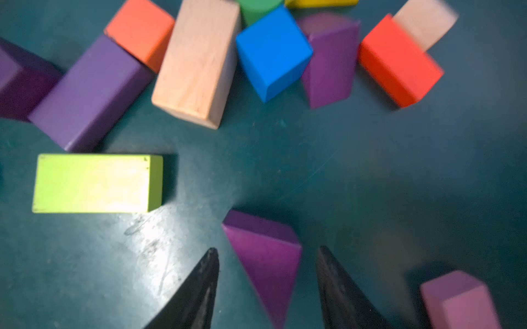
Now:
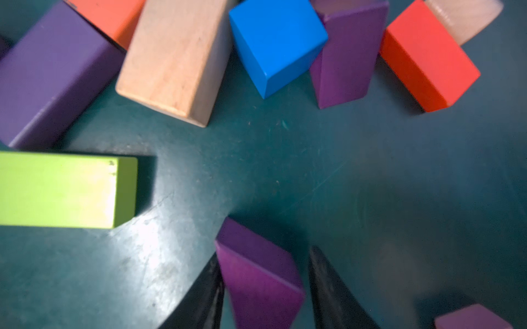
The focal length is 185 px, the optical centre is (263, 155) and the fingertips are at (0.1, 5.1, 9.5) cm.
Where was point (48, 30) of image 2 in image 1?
[93, 58]
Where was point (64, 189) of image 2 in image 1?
[108, 182]
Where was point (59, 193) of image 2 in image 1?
[104, 185]
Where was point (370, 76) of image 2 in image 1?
[352, 80]
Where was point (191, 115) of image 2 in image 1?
[209, 117]
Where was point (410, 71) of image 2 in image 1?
[385, 74]
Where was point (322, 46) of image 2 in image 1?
[310, 59]
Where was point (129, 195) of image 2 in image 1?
[158, 186]
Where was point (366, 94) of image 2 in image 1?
[350, 95]
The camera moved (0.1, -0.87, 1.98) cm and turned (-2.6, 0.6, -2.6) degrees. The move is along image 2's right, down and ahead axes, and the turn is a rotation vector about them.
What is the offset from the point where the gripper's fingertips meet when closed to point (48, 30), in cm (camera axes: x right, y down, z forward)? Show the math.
In image 1: (93, 58)
Lens distortion: small
Corrected for the turn = (93, 58) rotated by (2.6, -0.6, 2.6) degrees = (90, 38)
Disparity in x = 90 - 48 = 42 px
Pixels from centre = 90 - 263 = -173 px
Depth = (focal length * move right - pixels from centre * move ahead) / disparity = (185 * 0.1 - (-173) * 1.98) / 42 = (18.5 - (-342.54)) / 42 = 361.04 / 42 = 8.6 cm
Right of the camera ~ -10.1 cm
Down from the camera ~ -5.4 cm
From the fingertips = (right, down, depth) - fingertips = (-10.1, -5.4, 8.6) - (0.1, 5.1, 9.5) = (-10.2, -10.5, -0.9) cm
Between the fingers? no
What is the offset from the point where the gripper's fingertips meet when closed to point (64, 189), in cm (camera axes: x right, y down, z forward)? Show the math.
In image 1: (108, 182)
Lens distortion: small
Corrected for the turn = (108, 182) rotated by (2.6, -0.6, 2.6) degrees = (105, 167)
Disparity in x = 105 - 64 = 41 px
Pixels from centre = 105 - 263 = -158 px
Depth = (focal length * move right - pixels from centre * move ahead) / disparity = (185 * 0.1 - (-158) * 1.98) / 41 = (18.5 - (-312.84)) / 41 = 331.34 / 41 = 8.1 cm
Right of the camera = (x - centre x) * depth / focal length = (64 - 263) * 8.1 / 185 = -8.7 cm
Down from the camera = (y - centre y) * depth / focal length = (189 - 155) * 8.1 / 185 = 1.5 cm
From the fingertips = (right, down, depth) - fingertips = (-8.7, 1.5, 8.1) - (0.1, 5.1, 9.5) = (-8.8, -3.6, -1.4) cm
Between the fingers? no
